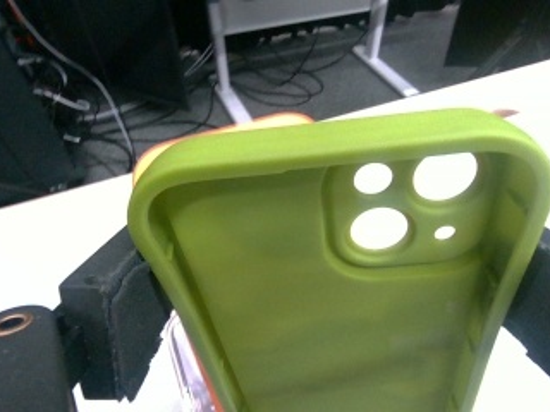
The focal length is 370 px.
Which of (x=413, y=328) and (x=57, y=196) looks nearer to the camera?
(x=413, y=328)

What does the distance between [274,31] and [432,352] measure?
2.08 metres

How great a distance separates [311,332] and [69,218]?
0.30 metres

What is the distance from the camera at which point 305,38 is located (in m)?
1.97

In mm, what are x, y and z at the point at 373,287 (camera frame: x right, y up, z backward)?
(22, -18, -80)

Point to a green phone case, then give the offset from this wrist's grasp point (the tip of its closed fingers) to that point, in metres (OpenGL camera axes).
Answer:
(346, 284), offset (-0.001, -0.011, 0.032)

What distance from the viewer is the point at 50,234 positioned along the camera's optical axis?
311 millimetres

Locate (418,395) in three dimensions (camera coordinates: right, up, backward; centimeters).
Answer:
(4.1, -5.4, -10.4)

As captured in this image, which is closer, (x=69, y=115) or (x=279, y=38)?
(x=69, y=115)

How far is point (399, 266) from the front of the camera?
0.262 feet

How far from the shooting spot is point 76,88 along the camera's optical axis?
4.442ft

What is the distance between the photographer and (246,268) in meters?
0.08

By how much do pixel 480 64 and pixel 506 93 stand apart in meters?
1.23

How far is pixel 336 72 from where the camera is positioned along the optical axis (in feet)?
5.70

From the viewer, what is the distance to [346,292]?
8.1cm

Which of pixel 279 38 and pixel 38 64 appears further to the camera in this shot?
pixel 279 38

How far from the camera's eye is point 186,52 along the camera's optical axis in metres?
1.79

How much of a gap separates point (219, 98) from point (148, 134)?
346 millimetres
